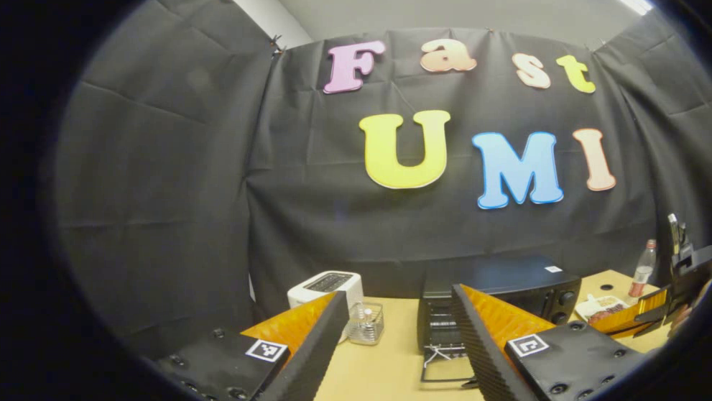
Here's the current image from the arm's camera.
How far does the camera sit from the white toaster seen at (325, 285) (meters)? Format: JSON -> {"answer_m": 0.571}
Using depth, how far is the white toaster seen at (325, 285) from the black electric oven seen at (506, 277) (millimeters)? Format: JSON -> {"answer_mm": 452}
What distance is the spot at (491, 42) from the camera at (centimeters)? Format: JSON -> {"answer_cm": 80.1}
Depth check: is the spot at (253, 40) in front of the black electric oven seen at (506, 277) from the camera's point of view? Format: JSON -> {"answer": false}
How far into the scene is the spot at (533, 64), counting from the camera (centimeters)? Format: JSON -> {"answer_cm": 71.4}
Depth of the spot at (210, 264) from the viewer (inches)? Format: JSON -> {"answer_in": 27.0}
